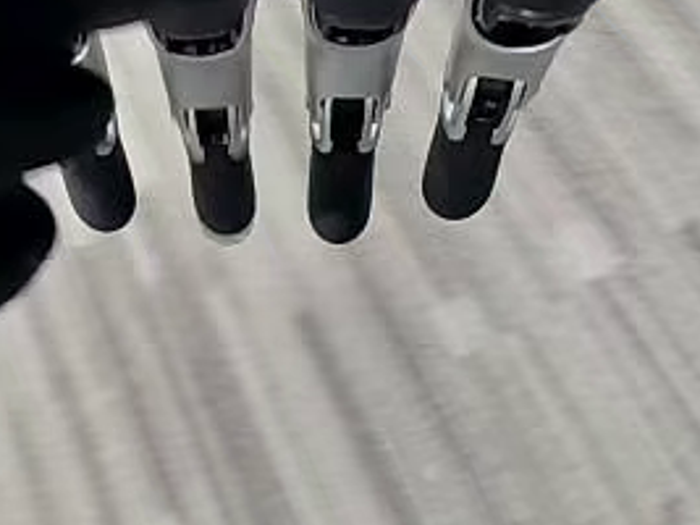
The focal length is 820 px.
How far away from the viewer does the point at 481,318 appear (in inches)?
26.41

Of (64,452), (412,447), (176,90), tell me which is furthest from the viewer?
(64,452)

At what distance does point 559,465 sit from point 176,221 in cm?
42.5

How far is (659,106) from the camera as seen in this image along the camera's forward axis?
0.69 meters

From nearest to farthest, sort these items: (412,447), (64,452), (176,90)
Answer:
(176,90)
(412,447)
(64,452)

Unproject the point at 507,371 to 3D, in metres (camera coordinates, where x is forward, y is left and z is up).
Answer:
(0.651, -0.121, -0.085)

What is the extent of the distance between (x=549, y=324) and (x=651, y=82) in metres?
0.20

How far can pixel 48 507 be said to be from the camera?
788mm

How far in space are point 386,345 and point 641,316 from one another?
19.2 cm

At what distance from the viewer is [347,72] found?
0.504ft

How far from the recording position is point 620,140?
2.246 feet

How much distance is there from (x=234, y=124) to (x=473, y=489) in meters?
0.52

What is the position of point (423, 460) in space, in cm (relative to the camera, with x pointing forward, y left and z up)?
(65.0, -5.9, -15.7)

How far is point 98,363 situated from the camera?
0.81m

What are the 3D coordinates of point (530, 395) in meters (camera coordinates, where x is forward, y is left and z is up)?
(0.639, -0.137, -0.101)

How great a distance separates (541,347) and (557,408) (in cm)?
4.8

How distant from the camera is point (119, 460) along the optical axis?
76.6 cm

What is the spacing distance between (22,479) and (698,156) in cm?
68.2

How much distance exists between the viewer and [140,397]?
77.5cm

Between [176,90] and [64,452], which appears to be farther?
[64,452]

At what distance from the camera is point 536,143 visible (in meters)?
0.70

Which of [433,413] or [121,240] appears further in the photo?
[121,240]
